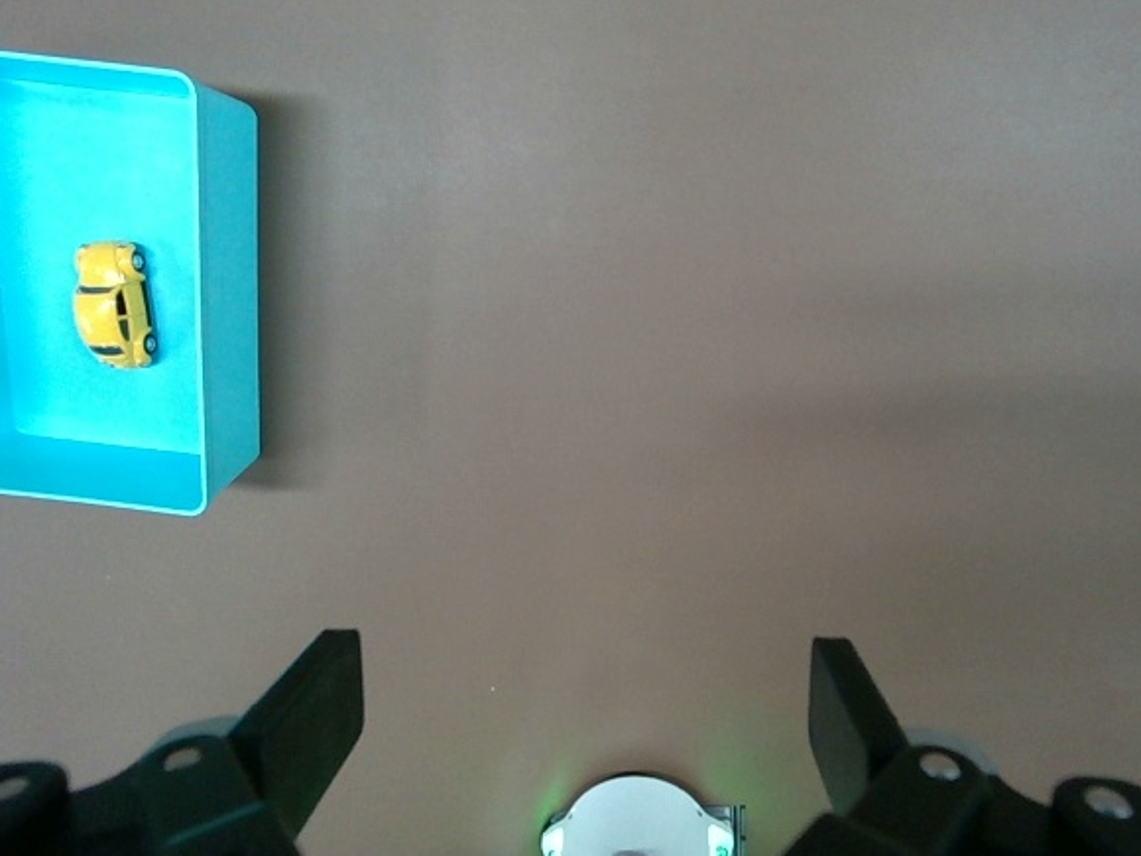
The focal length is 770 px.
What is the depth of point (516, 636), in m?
0.709
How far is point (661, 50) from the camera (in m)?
0.585
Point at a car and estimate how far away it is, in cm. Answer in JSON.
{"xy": [117, 305], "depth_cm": 60.9}
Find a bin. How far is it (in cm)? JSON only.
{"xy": [235, 288], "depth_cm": 59.3}
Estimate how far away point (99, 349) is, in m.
0.616
